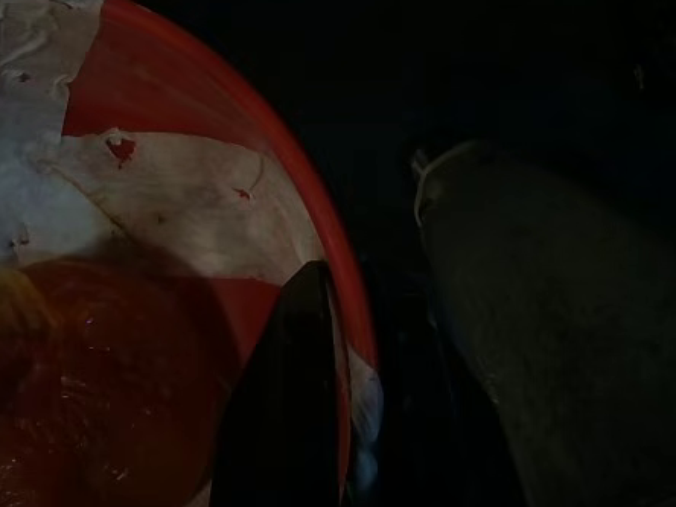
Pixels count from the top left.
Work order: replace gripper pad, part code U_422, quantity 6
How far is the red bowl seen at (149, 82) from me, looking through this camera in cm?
Somewhere near 11.2 centimeters.
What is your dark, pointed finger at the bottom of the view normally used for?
Gripping objects
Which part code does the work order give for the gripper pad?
The part code for the gripper pad is U_422.
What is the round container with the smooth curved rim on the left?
Bowl
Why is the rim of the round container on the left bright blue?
It isn't blue; it's red.
